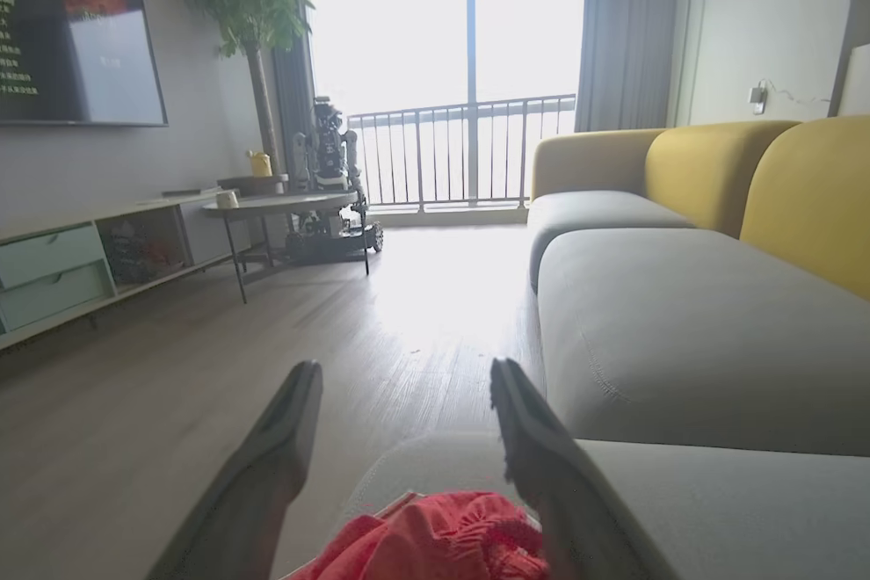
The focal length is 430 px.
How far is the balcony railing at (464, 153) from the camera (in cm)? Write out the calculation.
Physical span ≈ 86.7 cm
Endpoints: (460, 104), (469, 207)
Span in the image = √((469 − 460)² + (207 − 104)²) = 103 px
Depth = focal length × physical span ÷ span in the image = 430 × 86.7 ÷ 103 = 362.0 cm
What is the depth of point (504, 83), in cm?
353.1
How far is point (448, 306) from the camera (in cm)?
195.0
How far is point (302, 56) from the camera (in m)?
3.579
